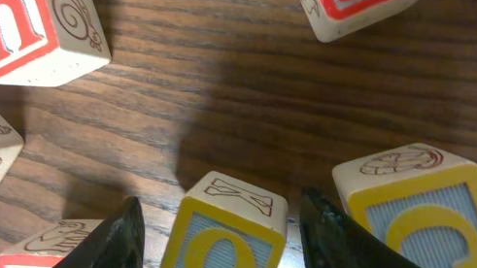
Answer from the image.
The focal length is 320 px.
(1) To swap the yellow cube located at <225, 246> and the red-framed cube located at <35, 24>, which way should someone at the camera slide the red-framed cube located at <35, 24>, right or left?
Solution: right
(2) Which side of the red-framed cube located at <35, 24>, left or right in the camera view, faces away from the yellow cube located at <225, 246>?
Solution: left
